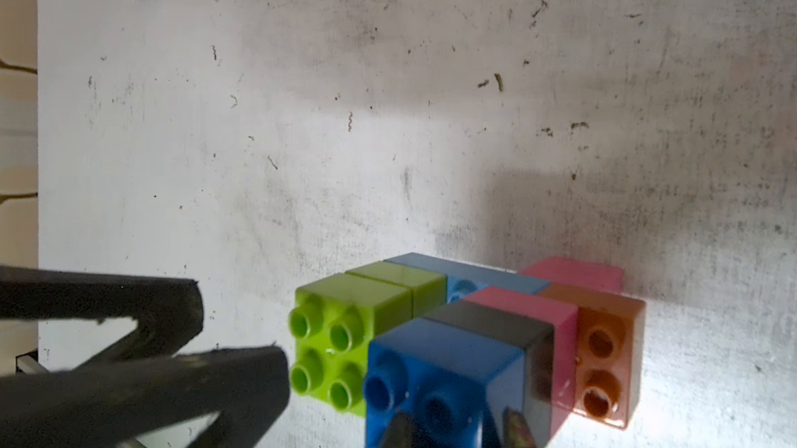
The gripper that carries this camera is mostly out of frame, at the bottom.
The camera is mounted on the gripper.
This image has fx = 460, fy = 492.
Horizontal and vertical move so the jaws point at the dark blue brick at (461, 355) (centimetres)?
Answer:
left: 0.1 centimetres, then up: 1.1 centimetres
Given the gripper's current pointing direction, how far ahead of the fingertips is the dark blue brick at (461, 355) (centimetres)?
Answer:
1.2 centimetres
